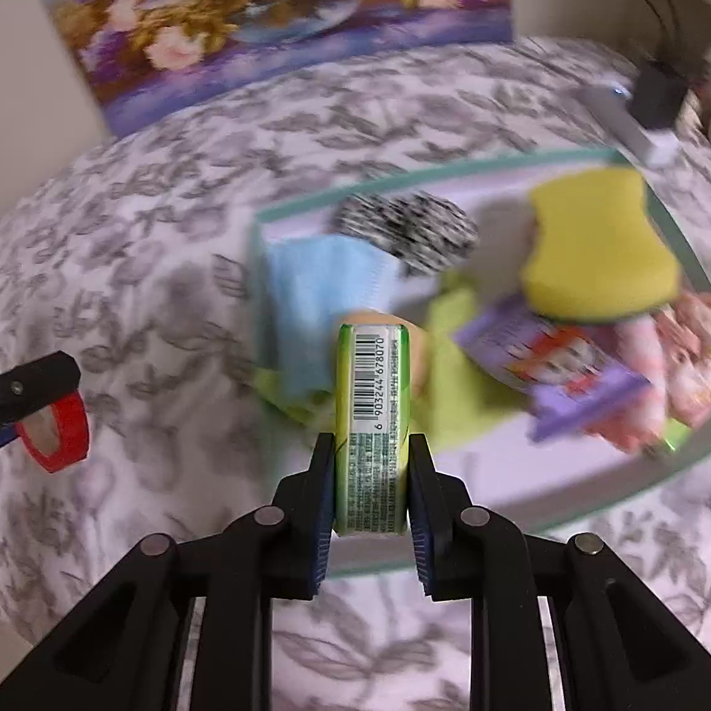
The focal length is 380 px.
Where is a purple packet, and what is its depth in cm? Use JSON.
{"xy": [557, 367], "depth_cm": 15.5}
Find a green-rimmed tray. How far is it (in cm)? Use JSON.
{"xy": [424, 178], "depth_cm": 24.7}
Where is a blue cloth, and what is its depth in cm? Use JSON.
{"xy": [317, 293], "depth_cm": 19.6}
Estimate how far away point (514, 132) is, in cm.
28.8
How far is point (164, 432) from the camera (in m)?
0.231
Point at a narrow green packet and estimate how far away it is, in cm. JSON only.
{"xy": [372, 379], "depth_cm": 10.9}
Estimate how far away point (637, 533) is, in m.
0.156
